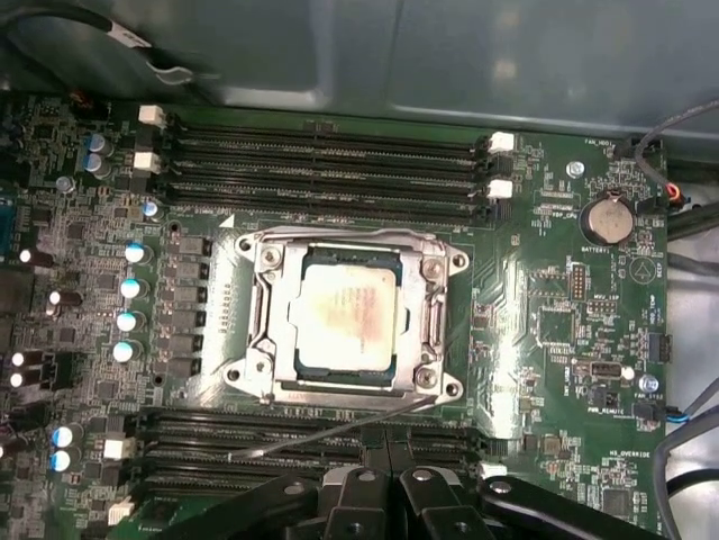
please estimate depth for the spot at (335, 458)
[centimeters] 18.5 centimeters, roughly.
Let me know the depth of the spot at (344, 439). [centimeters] Maybe 18.7 centimeters.
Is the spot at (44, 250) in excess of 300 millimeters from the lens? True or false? false
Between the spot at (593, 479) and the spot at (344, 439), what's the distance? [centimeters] The distance is about 11.0 centimeters.
